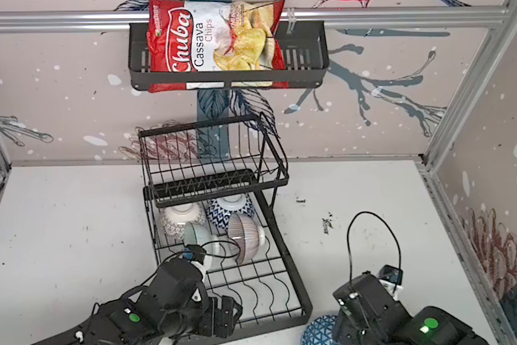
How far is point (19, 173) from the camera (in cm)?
123.0
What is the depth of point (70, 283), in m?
0.993
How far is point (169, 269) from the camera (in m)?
0.643
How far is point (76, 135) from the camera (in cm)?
122.1
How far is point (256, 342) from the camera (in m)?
0.908
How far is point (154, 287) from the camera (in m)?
0.648
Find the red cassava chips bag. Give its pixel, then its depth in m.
(183, 36), 0.890 m
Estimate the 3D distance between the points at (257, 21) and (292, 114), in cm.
35.5
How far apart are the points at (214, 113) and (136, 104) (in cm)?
20.2
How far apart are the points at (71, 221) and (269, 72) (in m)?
0.591
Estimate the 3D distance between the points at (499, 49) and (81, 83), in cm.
94.7
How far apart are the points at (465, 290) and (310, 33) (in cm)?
65.7
